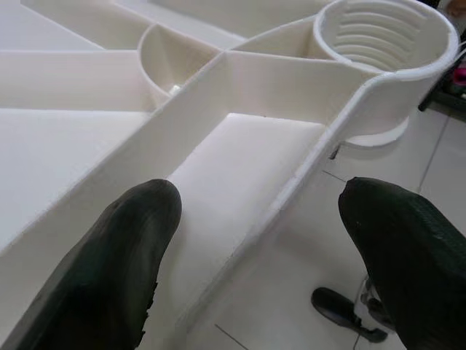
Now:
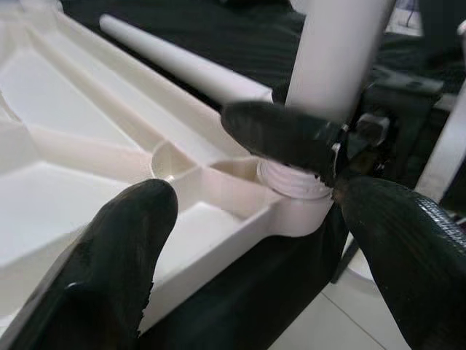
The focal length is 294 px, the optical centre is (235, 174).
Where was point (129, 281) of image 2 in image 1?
on the gripper
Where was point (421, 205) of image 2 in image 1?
on the gripper
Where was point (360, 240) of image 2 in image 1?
on the gripper
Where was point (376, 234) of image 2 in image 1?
on the gripper
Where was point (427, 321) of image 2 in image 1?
on the gripper
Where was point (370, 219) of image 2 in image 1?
on the gripper
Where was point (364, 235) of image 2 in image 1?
on the gripper
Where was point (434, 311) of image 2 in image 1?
on the gripper
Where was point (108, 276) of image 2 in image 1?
on the gripper
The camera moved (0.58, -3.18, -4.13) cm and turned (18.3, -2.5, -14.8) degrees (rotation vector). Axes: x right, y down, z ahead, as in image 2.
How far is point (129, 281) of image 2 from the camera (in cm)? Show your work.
Same point in image 1: it moves with the camera, so can't triangulate
Estimated depth ≈ 6.4 cm
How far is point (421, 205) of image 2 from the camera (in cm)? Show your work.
Same point in image 1: it moves with the camera, so can't triangulate
Estimated depth ≈ 6.7 cm
